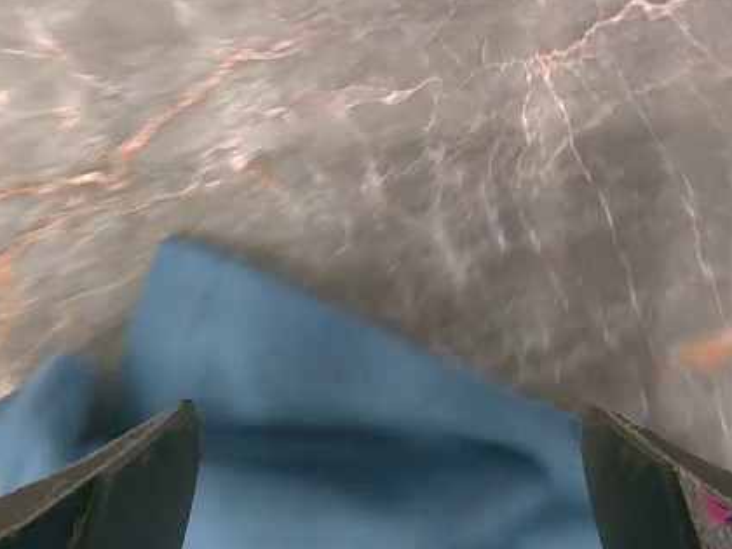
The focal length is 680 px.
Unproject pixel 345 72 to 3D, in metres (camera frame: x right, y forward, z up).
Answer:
(-0.005, 0.175, 0.050)

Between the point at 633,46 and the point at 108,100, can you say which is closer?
the point at 633,46

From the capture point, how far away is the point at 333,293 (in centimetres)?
17.8

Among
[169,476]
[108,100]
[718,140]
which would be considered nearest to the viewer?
[169,476]

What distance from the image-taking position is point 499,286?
17.2cm

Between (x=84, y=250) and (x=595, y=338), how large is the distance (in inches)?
5.41

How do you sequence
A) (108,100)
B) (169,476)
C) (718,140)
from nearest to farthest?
(169,476)
(718,140)
(108,100)

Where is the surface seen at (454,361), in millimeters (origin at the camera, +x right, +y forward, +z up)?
(23, 175, -23)

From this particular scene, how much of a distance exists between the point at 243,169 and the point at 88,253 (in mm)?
49

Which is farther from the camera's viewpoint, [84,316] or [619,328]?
[84,316]

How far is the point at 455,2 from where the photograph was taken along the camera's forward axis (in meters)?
0.171

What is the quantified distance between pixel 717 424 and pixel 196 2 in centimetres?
17.0

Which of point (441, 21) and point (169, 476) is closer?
point (169, 476)

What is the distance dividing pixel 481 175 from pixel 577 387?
59 millimetres

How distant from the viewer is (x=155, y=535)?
121 mm

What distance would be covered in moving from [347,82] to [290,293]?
55 mm

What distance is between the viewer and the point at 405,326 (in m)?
0.176

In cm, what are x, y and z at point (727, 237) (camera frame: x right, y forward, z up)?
(8.9, 16.3, 0.9)

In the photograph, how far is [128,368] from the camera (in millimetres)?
179

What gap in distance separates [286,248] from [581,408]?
0.087 meters

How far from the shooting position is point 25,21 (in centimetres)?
18.8

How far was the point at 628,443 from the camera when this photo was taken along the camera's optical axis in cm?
11.7

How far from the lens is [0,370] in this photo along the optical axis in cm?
19.4
